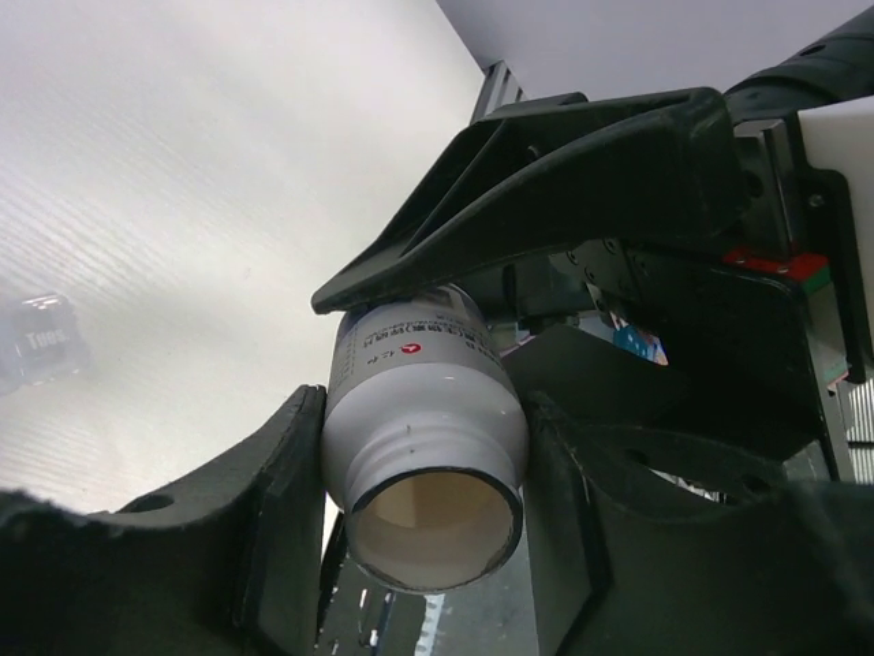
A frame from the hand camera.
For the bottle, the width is 0.05 meters.
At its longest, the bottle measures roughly 0.07 meters.
